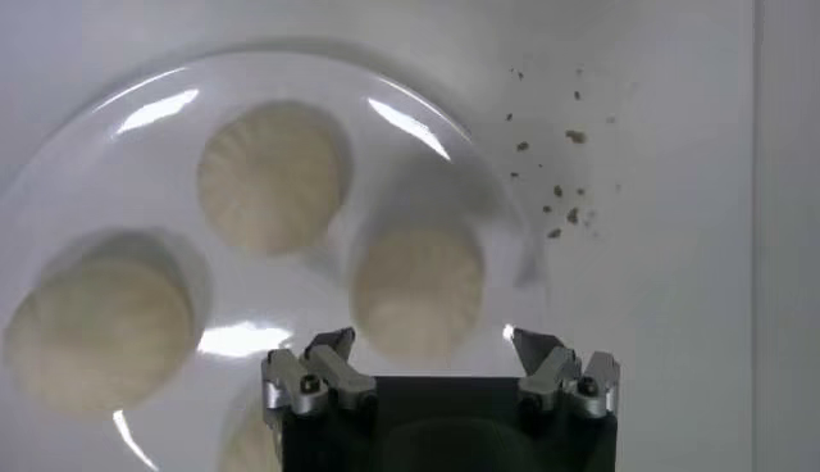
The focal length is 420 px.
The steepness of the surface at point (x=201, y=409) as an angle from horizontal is 0°.
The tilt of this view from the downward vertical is 9°.
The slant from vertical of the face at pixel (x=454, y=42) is 90°.
